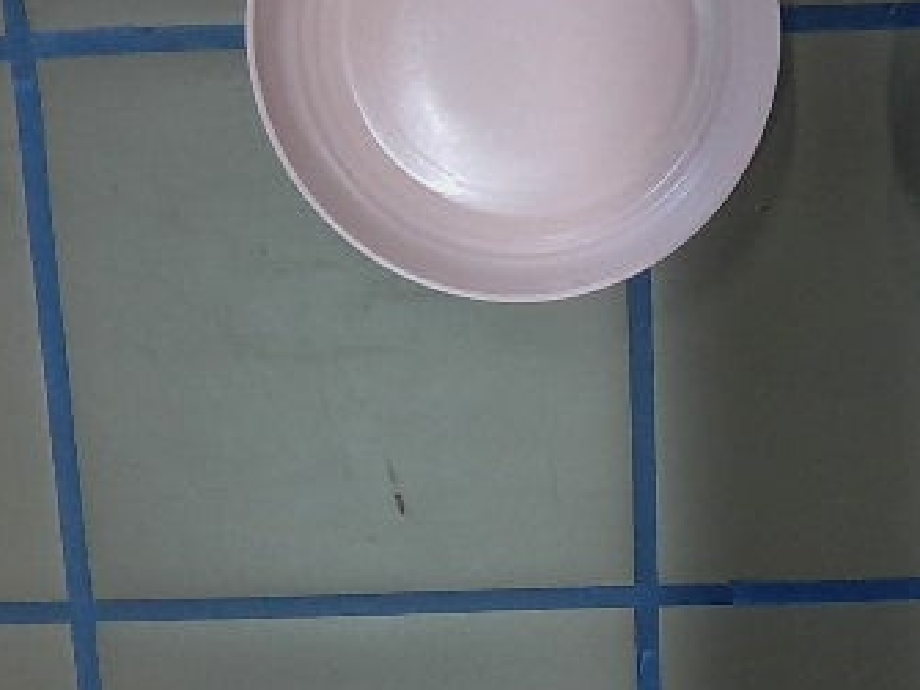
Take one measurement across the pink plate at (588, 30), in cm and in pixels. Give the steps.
Physical span ≈ 20.4 cm
Edges: (248, 30), (778, 30)
Span in the image = 778 − 248 = 530 px
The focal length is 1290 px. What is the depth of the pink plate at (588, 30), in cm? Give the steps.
Depth = focal length × physical span ÷ span in the image = 1290 × 20.4 ÷ 530 = 49.7 cm
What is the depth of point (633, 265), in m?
0.512
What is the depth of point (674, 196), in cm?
51.4
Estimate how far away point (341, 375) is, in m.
0.537
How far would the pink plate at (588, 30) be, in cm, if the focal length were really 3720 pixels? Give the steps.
Depth = focal length × physical span ÷ span in the image = 3720 × 20.4 ÷ 530 = 143.2 cm
